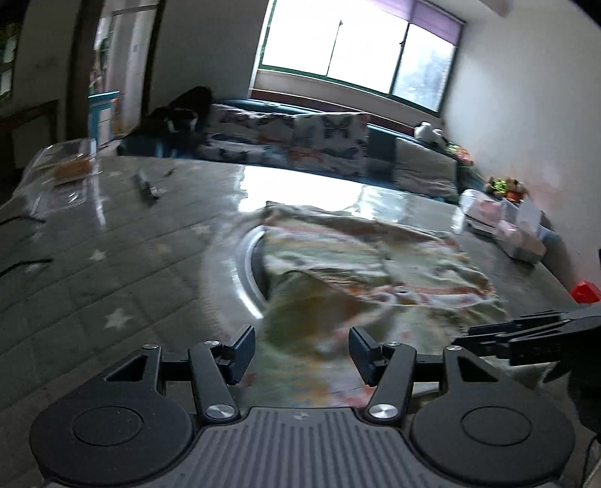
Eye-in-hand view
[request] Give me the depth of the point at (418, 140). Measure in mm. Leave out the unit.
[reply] 2066
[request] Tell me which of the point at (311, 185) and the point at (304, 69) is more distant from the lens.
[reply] point at (304, 69)
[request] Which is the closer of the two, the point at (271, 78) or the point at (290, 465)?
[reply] point at (290, 465)
